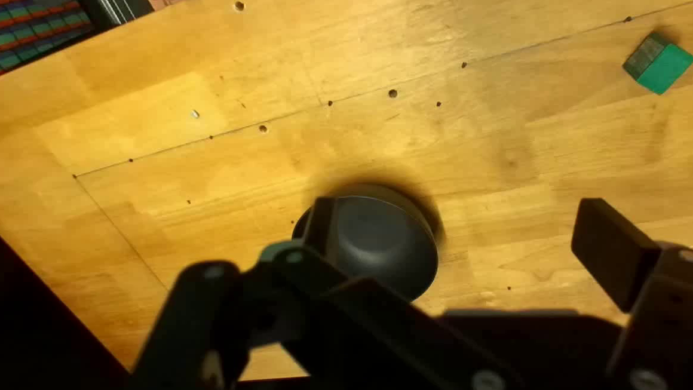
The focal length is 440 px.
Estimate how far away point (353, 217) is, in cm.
55.9
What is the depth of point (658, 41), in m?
0.382
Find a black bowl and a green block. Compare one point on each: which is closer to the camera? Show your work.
Black bowl: pixel (382, 244), depth ≈ 57.4 cm
Green block: pixel (659, 65), depth ≈ 37.7 cm
Comparison: 37.7 < 57.4
Closer to the camera: green block
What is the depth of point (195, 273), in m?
0.105
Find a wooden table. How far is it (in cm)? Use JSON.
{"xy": [531, 160], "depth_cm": 48.5}
